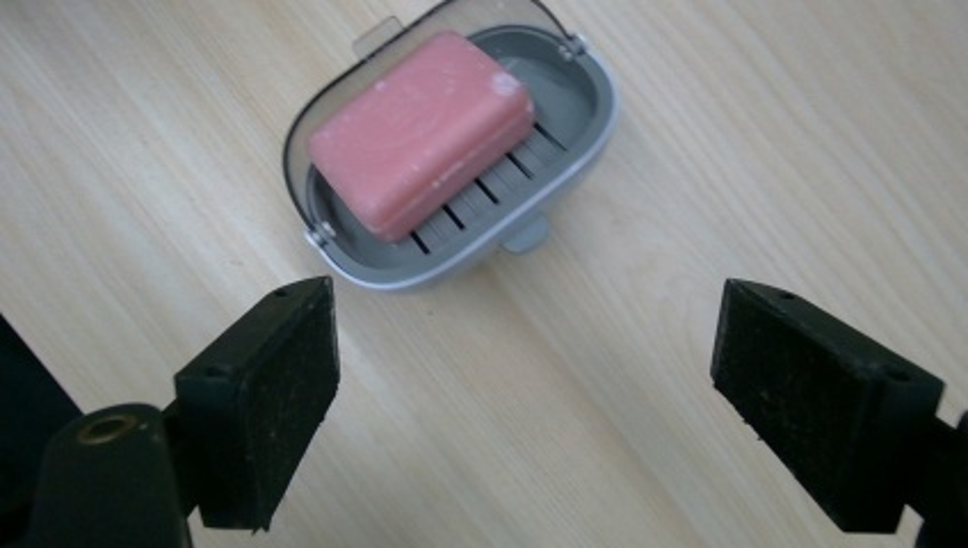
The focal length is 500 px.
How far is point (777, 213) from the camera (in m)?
0.244
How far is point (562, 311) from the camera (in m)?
0.238
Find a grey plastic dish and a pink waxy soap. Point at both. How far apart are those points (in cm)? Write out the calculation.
Grey plastic dish: at (498, 215), depth ≈ 18.6 cm
Pink waxy soap: at (414, 138), depth ≈ 17.8 cm
Offset in the image plane ≈ 4.1 cm
Depth offset = 18.6 − 17.8 = 0.8 cm
Distance = √(offset in the image plane² + depth offset²) = √(4.1² + 0.8²) = 4.2 cm
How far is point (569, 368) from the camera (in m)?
0.237
